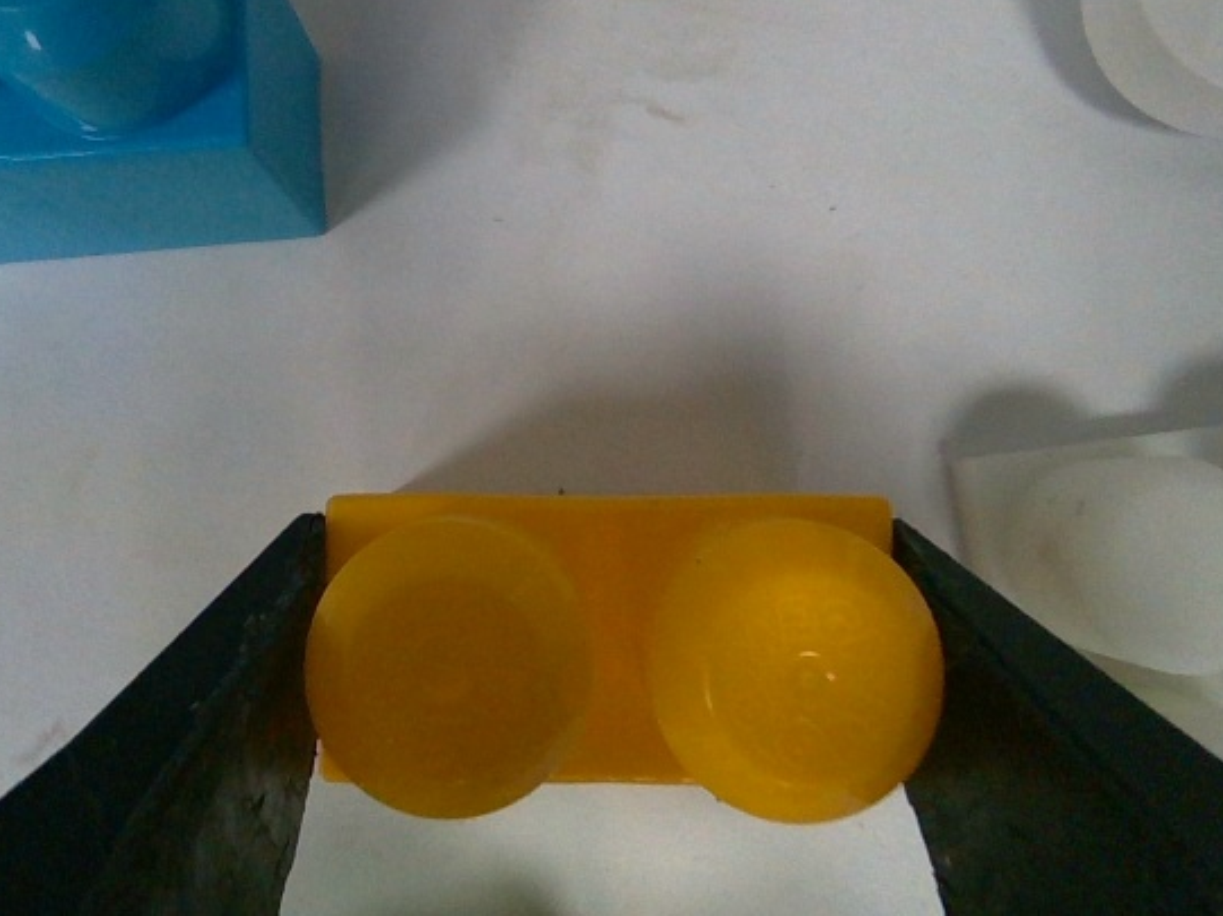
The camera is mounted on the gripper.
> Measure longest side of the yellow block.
5.5 centimeters
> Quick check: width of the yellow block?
2.8 centimeters
